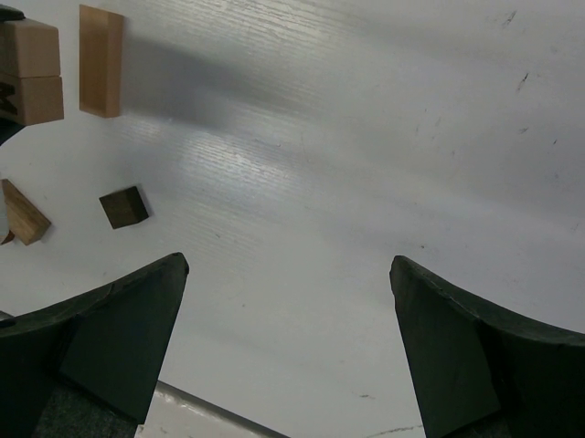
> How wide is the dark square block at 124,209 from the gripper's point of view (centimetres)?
Around 3.3 centimetres, I'd say.
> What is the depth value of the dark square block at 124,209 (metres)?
Maybe 0.301 metres.
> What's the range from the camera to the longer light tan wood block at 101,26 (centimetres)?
Roughly 25.1 centimetres.
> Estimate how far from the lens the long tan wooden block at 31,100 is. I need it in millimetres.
It's roughly 223 millimetres from the lens.
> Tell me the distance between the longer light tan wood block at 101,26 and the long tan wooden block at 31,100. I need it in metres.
Best guess: 0.073 metres.
